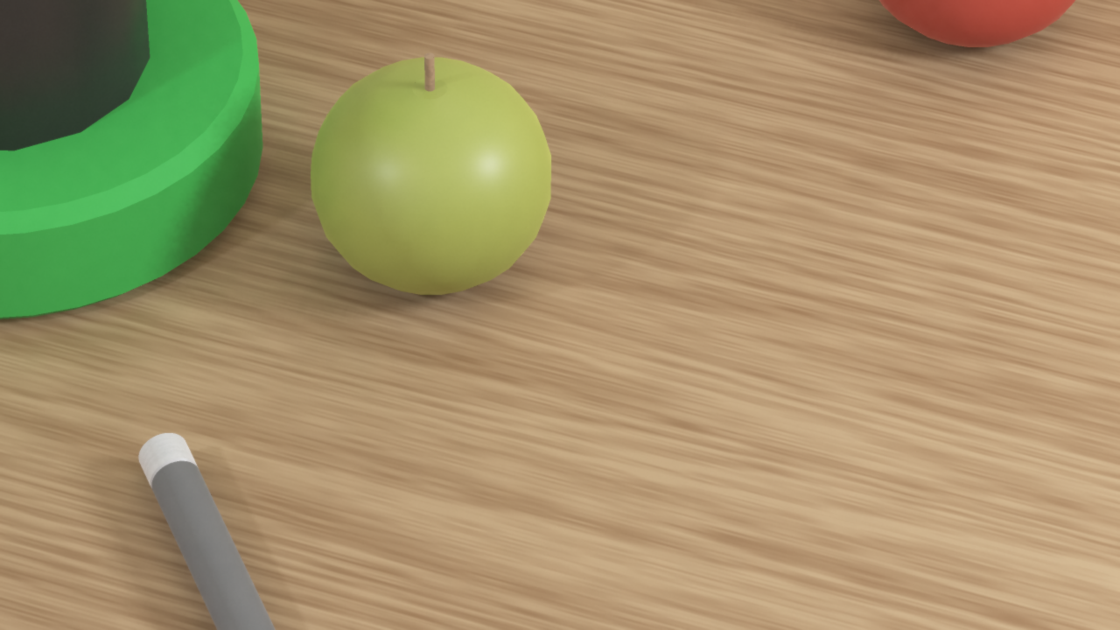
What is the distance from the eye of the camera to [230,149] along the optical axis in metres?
1.179

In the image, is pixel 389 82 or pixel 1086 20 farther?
pixel 1086 20

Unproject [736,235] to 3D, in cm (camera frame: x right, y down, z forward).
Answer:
(4.6, -2.0, 119.5)

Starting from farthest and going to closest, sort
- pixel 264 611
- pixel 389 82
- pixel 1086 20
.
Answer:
1. pixel 1086 20
2. pixel 389 82
3. pixel 264 611

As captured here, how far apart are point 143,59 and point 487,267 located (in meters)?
0.109

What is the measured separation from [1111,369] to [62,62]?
0.273 meters

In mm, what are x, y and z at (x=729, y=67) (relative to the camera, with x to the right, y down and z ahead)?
(46, -67, 1249)

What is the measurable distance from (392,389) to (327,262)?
0.052 metres

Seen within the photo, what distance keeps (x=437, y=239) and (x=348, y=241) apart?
25 mm

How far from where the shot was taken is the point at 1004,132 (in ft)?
4.029

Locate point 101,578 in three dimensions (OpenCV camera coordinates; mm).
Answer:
(-109, 63, 1098)

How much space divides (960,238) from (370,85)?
0.526 ft

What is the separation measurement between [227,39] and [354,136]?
0.069 m

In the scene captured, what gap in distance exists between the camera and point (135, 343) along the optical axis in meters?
1.162

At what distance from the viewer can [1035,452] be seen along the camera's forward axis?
1133 mm

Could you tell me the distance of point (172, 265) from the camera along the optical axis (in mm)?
1177

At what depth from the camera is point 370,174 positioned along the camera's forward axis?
1.142 meters

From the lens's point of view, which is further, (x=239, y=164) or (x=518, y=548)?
(x=239, y=164)

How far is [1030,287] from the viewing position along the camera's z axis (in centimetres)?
118.0

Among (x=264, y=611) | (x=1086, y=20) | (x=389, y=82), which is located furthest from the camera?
(x=1086, y=20)

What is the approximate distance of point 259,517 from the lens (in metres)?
1.114

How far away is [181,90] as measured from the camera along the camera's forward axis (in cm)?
118.3

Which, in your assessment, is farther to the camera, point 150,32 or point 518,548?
point 150,32
